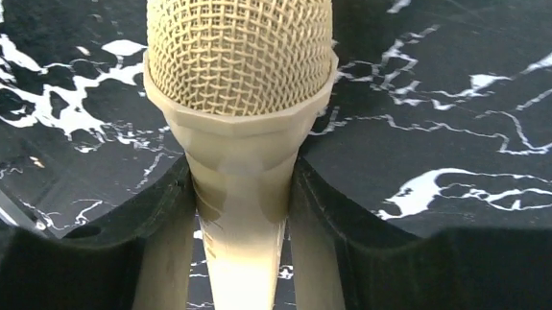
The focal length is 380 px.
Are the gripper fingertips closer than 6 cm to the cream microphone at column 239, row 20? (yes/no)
No.
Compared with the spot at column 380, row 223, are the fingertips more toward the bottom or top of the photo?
Top.
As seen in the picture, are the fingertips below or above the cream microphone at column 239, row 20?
Below.
